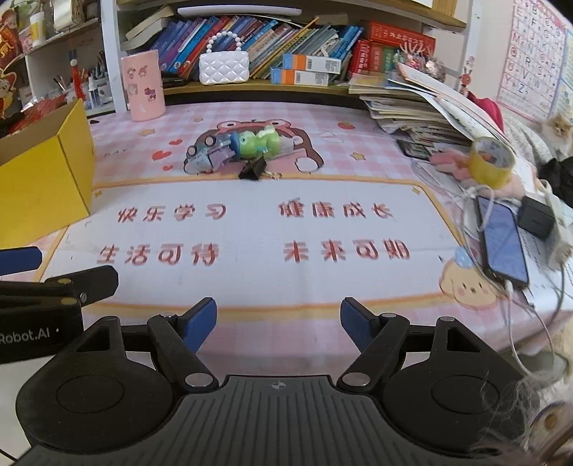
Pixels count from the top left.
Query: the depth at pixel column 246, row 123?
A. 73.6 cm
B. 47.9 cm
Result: B
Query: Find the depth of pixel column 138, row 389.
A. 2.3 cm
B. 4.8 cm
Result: B
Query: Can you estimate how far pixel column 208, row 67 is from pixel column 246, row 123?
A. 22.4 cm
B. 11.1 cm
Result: A
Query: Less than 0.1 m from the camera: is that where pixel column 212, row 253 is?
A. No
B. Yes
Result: A
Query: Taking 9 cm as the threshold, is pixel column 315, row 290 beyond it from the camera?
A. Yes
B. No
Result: A
